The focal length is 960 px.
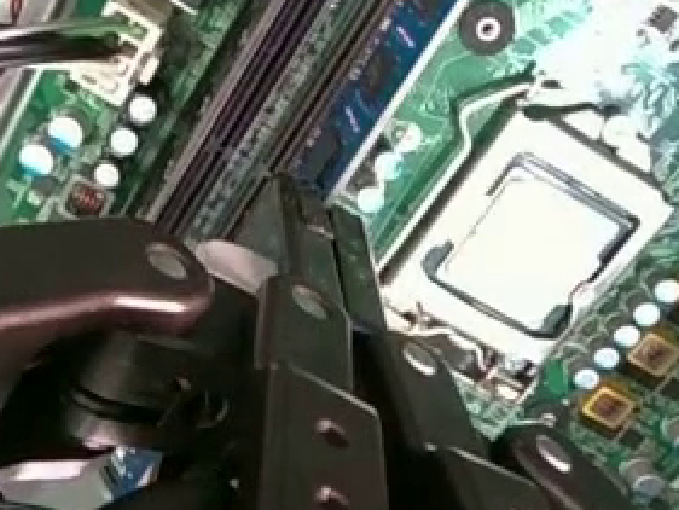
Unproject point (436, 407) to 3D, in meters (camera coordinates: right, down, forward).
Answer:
(0.012, 0.019, 0.121)

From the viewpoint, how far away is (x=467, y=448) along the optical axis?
0.116m

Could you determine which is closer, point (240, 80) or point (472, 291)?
point (240, 80)

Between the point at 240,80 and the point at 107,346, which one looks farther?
the point at 240,80

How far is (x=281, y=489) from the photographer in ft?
0.270

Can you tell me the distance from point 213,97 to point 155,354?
10.7 centimetres

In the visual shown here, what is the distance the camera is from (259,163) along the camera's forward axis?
219mm

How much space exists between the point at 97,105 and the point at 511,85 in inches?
3.61

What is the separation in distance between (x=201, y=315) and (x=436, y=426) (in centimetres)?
3.1

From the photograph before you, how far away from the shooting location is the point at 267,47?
207mm

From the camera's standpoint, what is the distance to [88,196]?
220 mm

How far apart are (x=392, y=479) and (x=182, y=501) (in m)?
0.032

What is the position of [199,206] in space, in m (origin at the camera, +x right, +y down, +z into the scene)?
(-0.033, -0.011, 0.222)

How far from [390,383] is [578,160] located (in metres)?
0.118

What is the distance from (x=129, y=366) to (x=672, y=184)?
163mm

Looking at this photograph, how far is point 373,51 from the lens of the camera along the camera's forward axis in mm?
212

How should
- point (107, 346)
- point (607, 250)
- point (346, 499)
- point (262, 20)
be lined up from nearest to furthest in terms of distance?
point (346, 499)
point (107, 346)
point (262, 20)
point (607, 250)

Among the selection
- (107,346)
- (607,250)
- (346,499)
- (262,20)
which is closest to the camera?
(346,499)

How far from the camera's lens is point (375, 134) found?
21.9 centimetres

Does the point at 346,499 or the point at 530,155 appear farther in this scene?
the point at 530,155

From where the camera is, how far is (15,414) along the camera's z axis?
107 millimetres

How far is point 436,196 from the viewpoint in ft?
0.744

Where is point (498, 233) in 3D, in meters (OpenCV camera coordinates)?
(0.037, -0.005, 0.230)
